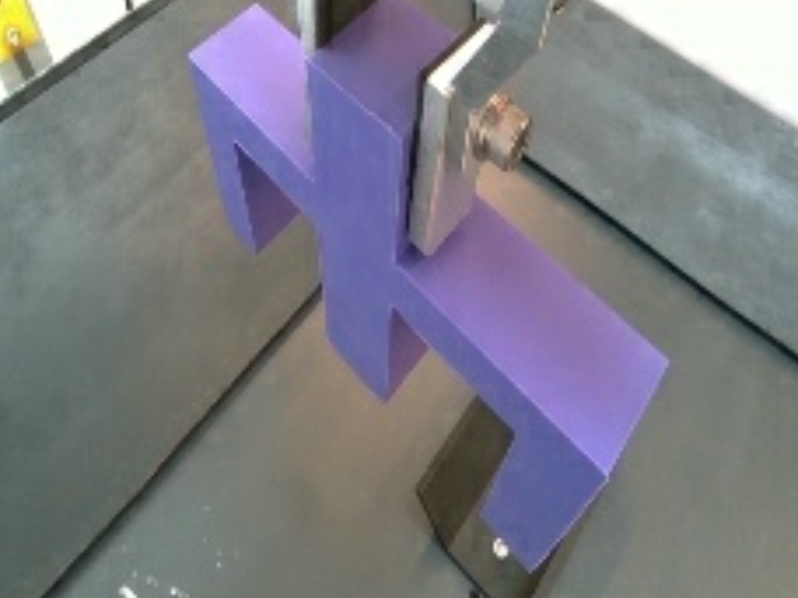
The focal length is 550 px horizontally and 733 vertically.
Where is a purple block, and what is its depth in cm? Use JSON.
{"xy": [572, 379], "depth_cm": 13.8}
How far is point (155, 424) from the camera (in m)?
0.386
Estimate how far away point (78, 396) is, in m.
0.361
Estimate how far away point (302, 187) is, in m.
0.176
